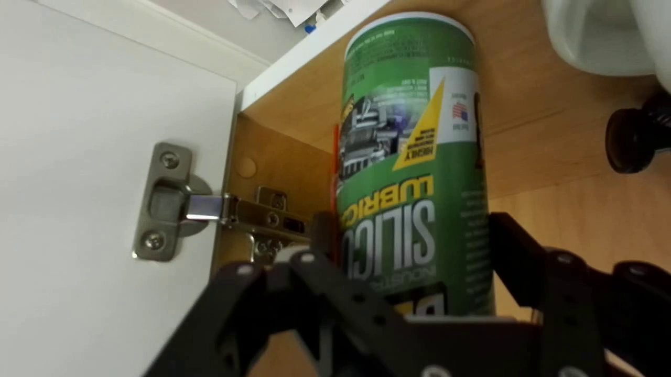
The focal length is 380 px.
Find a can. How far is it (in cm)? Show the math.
Location: (414, 120)
Edges: (335, 172), (484, 161)
Size in pixels = √((484 - 335)² + (172 - 161)²) = 149 px
Physical size ≈ 6.0 cm
Depth = focal length · physical size / size in pixels = 380 · 6.0 / 149 = 15.3 cm
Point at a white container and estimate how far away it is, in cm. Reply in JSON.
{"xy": [603, 42], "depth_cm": 16.1}
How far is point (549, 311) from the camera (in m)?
0.090
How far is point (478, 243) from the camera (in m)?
0.140
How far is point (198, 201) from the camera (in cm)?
21.5
